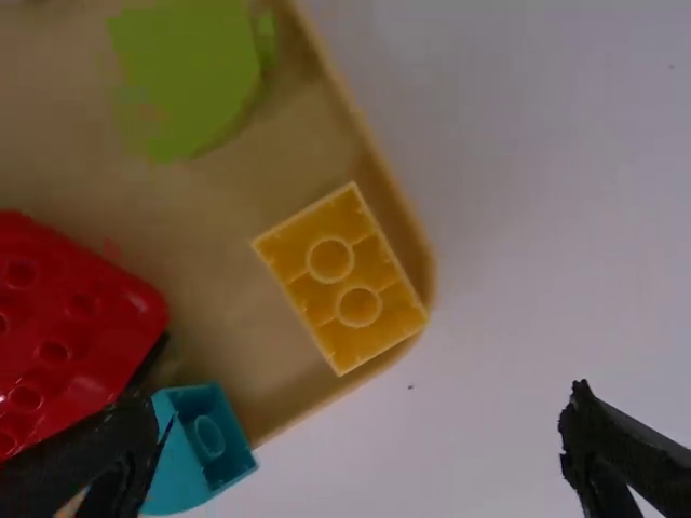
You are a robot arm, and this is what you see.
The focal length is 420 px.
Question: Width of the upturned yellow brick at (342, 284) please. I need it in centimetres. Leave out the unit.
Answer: 3.2

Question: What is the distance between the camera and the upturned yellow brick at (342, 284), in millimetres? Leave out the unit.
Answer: 123

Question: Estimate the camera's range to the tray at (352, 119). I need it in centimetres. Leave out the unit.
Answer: 12.7

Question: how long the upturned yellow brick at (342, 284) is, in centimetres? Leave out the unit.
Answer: 4.8

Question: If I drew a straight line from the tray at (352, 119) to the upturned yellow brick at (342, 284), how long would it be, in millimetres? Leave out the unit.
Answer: 50

